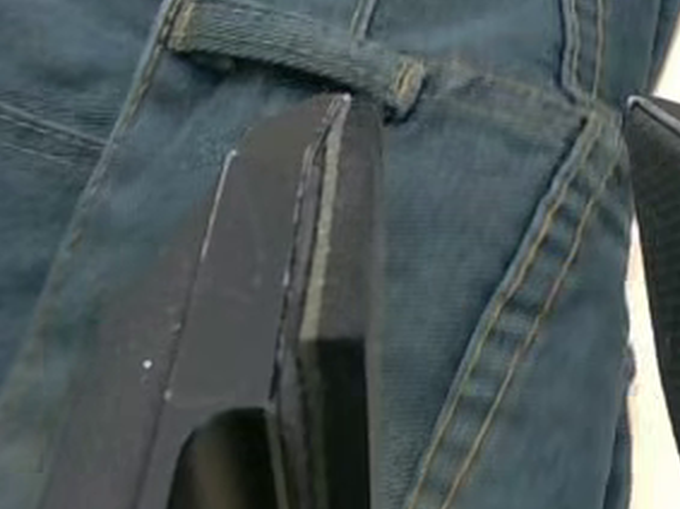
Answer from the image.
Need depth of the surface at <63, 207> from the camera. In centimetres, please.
21.7 centimetres from the camera.
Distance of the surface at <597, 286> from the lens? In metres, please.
Maybe 0.205 metres.
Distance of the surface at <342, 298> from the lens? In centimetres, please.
I'd estimate 6.6 centimetres.
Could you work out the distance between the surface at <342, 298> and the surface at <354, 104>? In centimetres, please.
2.6 centimetres or so.
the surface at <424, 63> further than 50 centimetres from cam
no
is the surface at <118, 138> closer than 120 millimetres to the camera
no
